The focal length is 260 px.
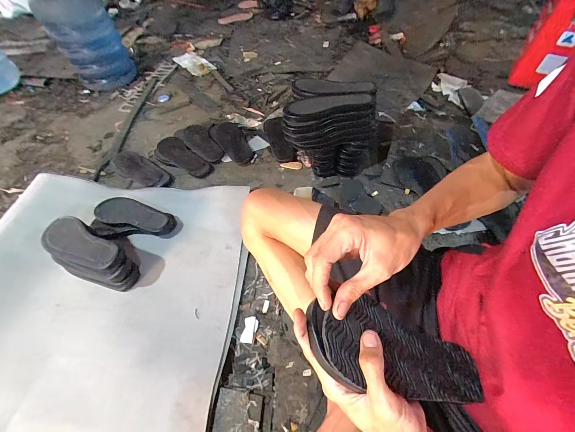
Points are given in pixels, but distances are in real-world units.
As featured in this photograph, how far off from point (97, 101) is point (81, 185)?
0.712 m

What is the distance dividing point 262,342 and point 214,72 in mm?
1311

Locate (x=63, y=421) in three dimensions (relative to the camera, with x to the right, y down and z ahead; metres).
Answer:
(-0.420, 0.385, 0.491)

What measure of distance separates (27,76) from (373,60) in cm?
176.8

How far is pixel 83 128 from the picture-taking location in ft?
3.767

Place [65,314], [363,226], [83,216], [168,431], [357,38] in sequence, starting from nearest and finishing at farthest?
[363,226], [168,431], [65,314], [83,216], [357,38]

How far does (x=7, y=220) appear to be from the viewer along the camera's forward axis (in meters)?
0.736

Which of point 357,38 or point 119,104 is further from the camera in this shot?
point 357,38

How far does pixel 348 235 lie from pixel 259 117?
94.5 centimetres

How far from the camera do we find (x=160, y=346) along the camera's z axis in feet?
1.836

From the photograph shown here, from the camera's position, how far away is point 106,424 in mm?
475

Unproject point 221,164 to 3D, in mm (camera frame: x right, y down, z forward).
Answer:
(-229, -178, 911)

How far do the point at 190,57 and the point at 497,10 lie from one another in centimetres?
157.6

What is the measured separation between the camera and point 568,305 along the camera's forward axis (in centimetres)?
22.3

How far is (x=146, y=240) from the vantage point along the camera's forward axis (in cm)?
73.1

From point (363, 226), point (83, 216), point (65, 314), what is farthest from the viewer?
point (83, 216)

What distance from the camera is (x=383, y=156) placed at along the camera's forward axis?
0.883 m

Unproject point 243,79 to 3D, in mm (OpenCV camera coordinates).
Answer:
(-210, -657, 1260)

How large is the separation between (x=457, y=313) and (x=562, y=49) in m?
1.086

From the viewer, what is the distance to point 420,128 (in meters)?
0.870

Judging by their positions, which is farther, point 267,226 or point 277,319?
point 277,319

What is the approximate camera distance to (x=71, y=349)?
0.581 metres

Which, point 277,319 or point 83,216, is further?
point 83,216
